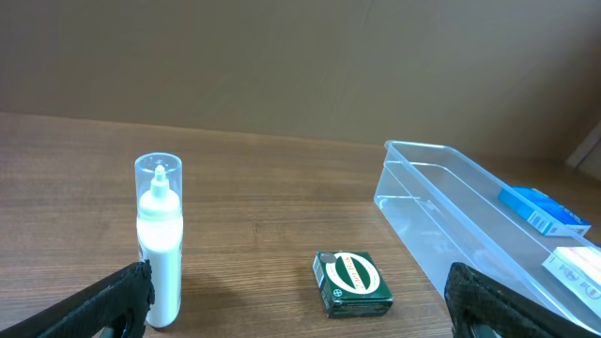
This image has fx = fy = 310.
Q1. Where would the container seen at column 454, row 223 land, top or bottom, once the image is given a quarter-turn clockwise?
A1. Bottom

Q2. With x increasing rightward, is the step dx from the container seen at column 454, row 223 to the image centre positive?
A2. No

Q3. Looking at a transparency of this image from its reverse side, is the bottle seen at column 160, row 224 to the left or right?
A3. Right

